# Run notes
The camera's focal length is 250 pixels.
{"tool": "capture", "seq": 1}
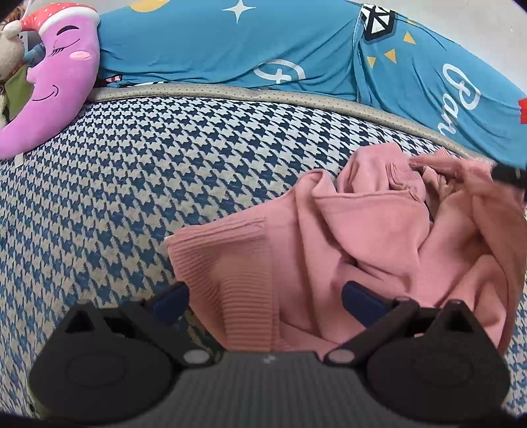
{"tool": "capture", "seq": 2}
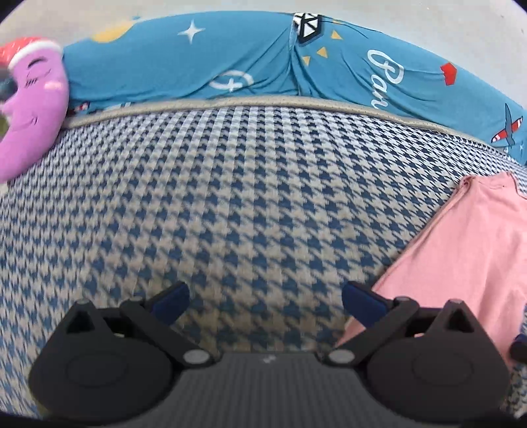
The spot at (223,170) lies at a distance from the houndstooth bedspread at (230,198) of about 4.3cm.
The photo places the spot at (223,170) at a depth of 26.8cm.
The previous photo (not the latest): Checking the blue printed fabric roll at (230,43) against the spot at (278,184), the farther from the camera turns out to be the blue printed fabric roll at (230,43).
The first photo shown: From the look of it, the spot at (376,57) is 25.3cm from the camera.
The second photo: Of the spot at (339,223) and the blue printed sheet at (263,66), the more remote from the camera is the blue printed sheet at (263,66).
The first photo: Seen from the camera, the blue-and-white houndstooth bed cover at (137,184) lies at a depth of 21.1cm.
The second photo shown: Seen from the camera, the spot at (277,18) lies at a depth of 30.6cm.
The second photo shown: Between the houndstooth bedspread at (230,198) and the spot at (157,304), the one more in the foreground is the spot at (157,304).
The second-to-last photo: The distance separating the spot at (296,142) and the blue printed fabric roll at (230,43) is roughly 19.7cm.
